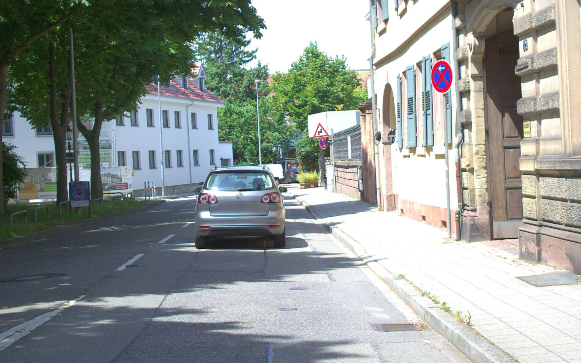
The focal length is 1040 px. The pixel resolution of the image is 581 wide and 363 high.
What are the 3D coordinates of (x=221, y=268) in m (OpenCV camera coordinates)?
(-1.05, 1.41, 16.27)

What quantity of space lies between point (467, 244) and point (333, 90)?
5475 cm

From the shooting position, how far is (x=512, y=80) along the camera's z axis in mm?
17394

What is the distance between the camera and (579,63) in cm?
1237

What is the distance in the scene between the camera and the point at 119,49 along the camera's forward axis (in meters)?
40.9

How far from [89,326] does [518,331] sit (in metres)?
4.16

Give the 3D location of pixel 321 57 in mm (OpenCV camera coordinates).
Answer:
(2331, -8558, 74235)

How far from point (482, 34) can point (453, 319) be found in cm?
814

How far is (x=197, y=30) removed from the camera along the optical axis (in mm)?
34757

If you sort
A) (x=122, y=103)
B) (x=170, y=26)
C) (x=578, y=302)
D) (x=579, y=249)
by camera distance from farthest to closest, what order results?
1. (x=122, y=103)
2. (x=170, y=26)
3. (x=579, y=249)
4. (x=578, y=302)

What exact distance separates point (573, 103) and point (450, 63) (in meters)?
8.77

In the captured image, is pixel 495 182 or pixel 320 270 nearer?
pixel 320 270

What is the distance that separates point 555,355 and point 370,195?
31.0m

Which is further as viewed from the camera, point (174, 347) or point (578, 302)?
point (578, 302)

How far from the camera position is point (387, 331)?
1015 centimetres

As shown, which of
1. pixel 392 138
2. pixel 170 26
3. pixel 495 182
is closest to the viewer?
pixel 495 182

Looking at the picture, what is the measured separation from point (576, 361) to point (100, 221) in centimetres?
2770

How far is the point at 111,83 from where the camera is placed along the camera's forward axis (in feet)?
153

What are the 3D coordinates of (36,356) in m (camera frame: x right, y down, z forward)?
(-2.08, 1.46, 8.57)

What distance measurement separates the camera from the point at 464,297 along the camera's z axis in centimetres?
1141

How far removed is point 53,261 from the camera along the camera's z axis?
19395mm

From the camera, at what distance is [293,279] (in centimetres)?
1464

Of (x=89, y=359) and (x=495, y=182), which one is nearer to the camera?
(x=89, y=359)
